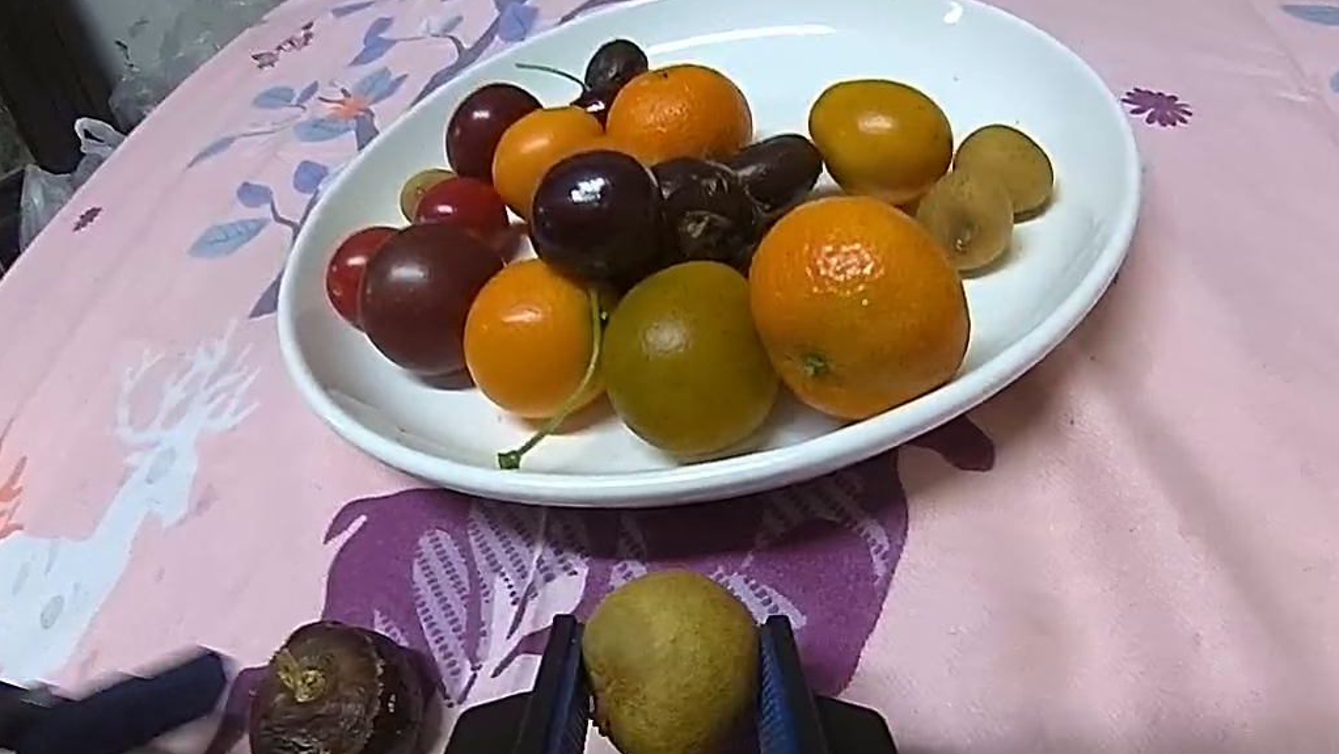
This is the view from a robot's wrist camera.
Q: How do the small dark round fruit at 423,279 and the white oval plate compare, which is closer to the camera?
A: The small dark round fruit is the nearer one.
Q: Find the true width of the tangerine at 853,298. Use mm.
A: Around 37 mm, I'd say.
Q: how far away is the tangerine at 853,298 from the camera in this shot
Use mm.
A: About 135 mm from the camera.
